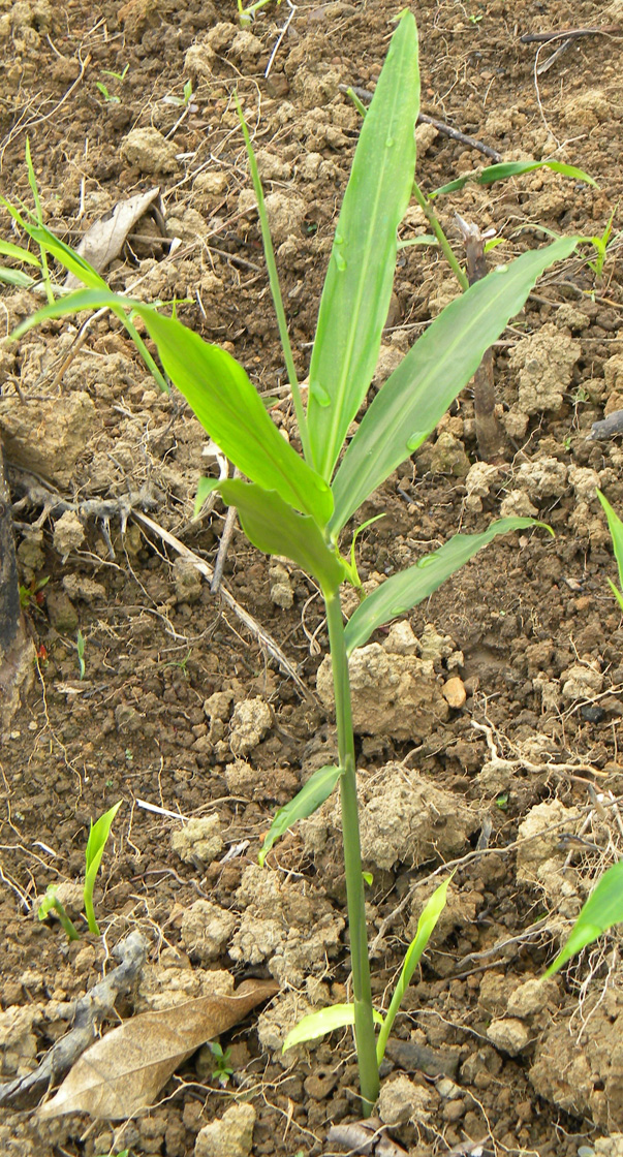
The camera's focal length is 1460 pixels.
Measured in 3D, the distance from the green stem at pixel [352, 860] to the young seedling at pixel [330, 465] is 156 mm.
From where the picture was taken, the green leaf at pixel [366, 252] is about 588 mm away.
Of the spot at pixel [517, 633] and the brown dry leaf at pixel [150, 1054], the more distant from the viewpoint is the spot at pixel [517, 633].
Seen from the camera, the green stem at pixel [352, 860] lies at a depth of 577 mm.
The small green sprout at pixel [96, 860] has a depth from the camera of 658 mm.
The estimated depth of the young seedling at pixel [330, 465] from the camera is 571 mm.
